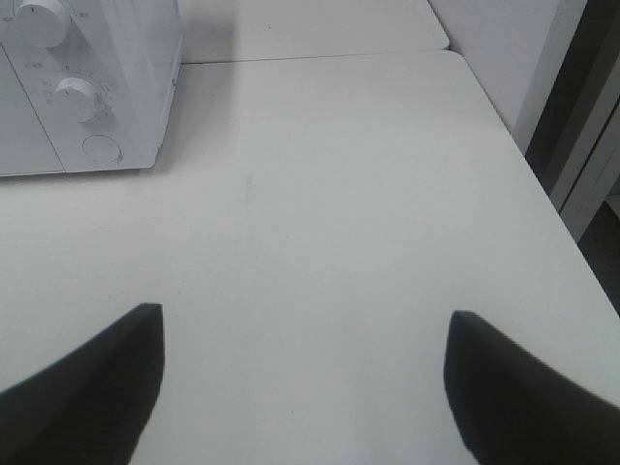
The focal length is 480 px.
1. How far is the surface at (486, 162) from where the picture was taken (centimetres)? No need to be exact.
around 54 centimetres
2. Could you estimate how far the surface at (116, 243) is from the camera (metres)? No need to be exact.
around 0.47 metres
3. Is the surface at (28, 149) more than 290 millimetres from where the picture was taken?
yes
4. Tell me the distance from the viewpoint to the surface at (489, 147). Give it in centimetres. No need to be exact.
around 56 centimetres
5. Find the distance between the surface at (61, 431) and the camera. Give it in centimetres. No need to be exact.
around 7 centimetres
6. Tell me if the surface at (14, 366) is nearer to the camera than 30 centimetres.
no
